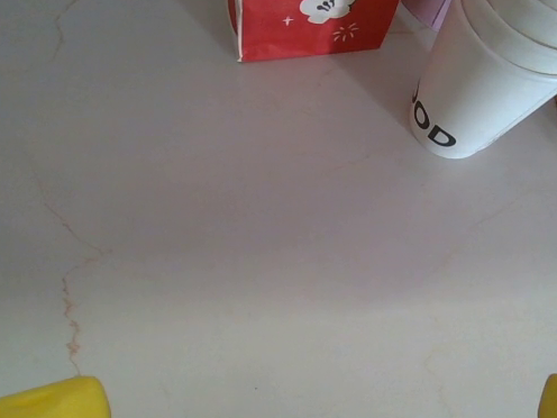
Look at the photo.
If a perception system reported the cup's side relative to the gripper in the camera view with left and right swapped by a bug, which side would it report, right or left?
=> Left
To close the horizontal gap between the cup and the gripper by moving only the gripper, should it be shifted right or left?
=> Right
